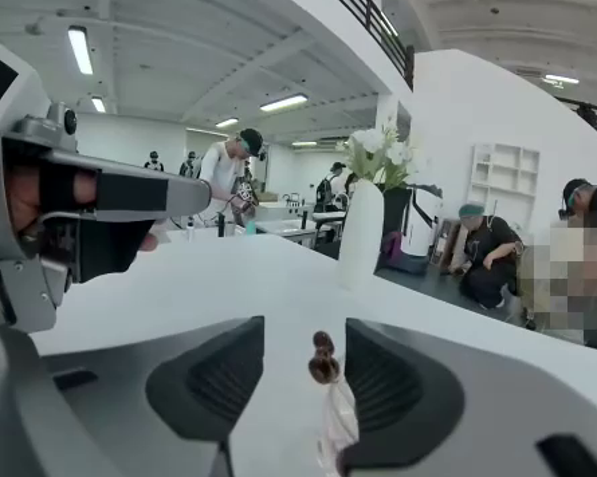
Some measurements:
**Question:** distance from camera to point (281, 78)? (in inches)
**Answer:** 104.1 inches

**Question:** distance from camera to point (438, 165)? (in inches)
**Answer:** 115.4 inches

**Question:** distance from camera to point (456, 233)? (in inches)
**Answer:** 103.6 inches

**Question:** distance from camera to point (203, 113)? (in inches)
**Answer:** 185.0 inches

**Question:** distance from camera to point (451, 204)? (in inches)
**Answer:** 112.5 inches

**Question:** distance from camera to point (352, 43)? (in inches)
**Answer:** 62.2 inches

